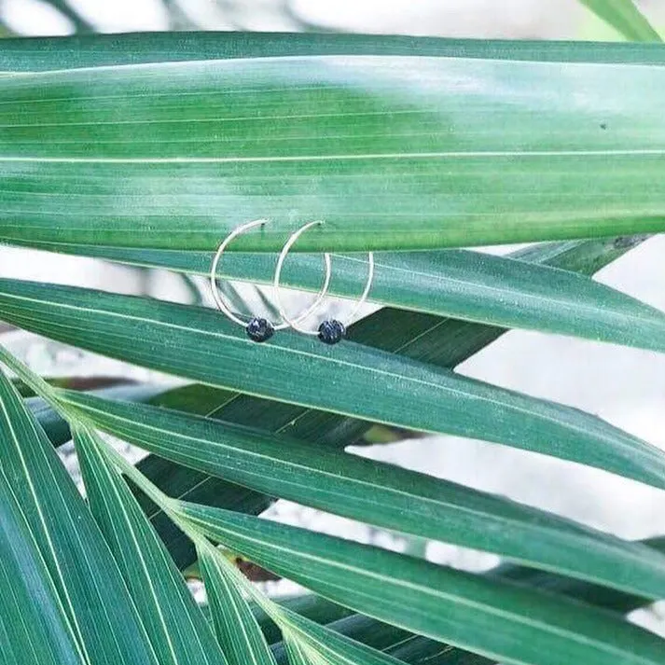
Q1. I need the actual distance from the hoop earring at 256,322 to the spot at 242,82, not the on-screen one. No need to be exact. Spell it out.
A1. Eighty-four millimetres

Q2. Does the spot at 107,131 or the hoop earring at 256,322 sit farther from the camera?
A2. The hoop earring at 256,322

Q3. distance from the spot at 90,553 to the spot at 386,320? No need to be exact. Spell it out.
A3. One hundred thirty-four millimetres

